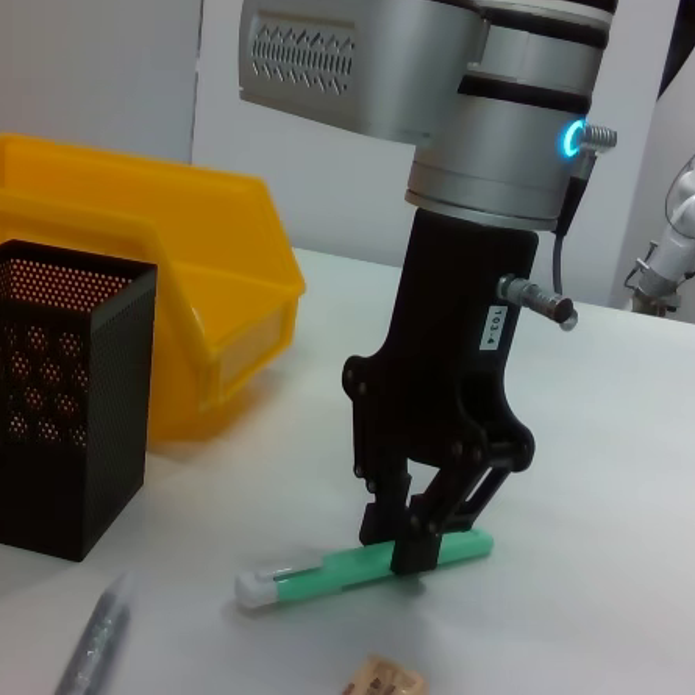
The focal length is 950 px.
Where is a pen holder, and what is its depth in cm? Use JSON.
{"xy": [38, 399], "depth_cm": 36.9}
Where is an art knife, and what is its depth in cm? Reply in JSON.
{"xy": [317, 578], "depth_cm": 37.4}
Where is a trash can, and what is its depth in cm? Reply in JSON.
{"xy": [69, 211], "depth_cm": 45.7}
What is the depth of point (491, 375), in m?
0.349
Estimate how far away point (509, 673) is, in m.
0.351
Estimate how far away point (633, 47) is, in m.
0.783
